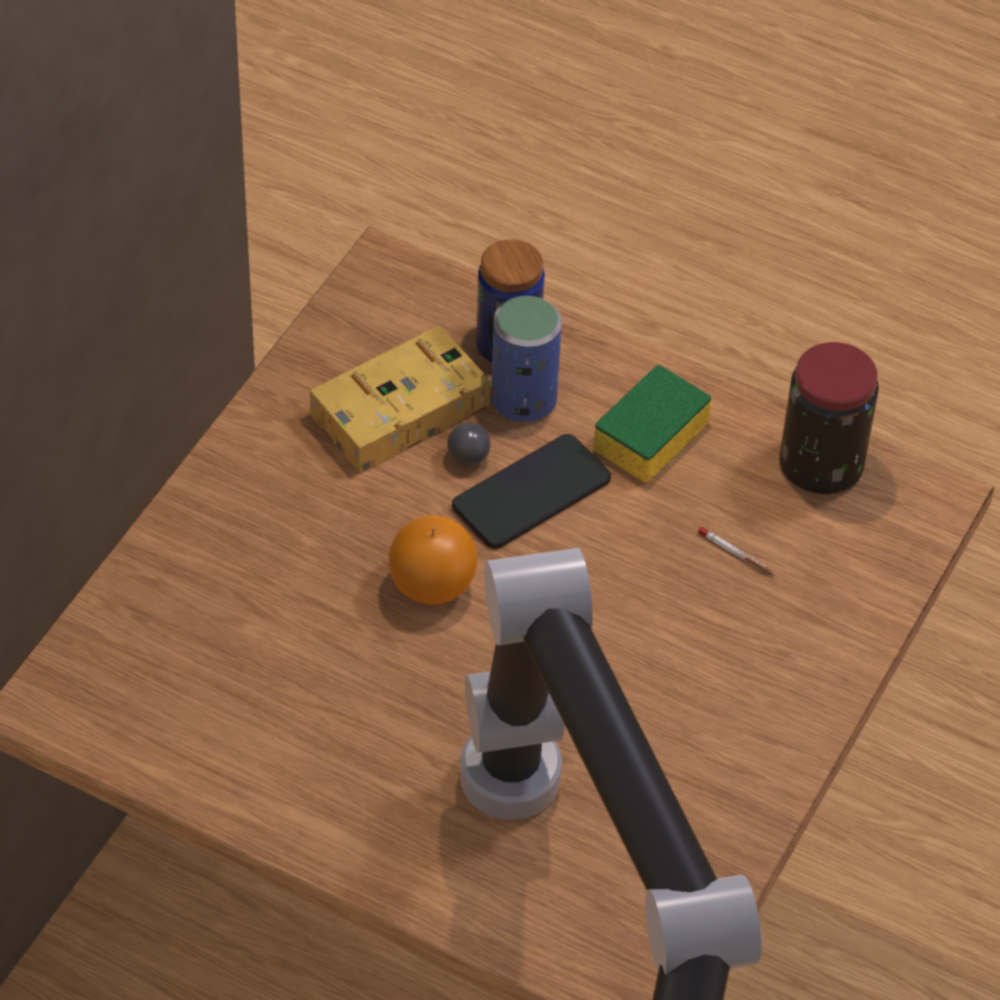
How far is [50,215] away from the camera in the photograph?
2.905 meters

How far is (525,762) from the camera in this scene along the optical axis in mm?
2725

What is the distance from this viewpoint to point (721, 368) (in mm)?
4193

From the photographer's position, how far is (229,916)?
3636mm

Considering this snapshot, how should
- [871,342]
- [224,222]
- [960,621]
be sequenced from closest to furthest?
1. [224,222]
2. [960,621]
3. [871,342]

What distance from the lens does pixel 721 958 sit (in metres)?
2.349

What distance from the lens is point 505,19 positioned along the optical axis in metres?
4.617

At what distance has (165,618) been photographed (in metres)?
2.891

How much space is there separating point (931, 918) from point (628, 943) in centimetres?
105.9

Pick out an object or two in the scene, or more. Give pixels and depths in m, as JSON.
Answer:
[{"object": "sponge", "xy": [652, 423], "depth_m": 3.003}, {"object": "phone", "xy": [531, 491], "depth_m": 2.988}]

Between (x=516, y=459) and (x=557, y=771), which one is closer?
(x=557, y=771)

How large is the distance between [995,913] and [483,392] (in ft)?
3.468

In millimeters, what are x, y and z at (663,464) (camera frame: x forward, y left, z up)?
(3016, -160, 35)

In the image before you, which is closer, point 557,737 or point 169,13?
point 557,737

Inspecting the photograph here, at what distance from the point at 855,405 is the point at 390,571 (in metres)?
0.466

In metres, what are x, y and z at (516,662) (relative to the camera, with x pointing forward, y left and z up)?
(2.538, -0.014, -0.134)

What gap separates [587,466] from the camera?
300.9 centimetres

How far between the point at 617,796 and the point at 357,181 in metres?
2.140
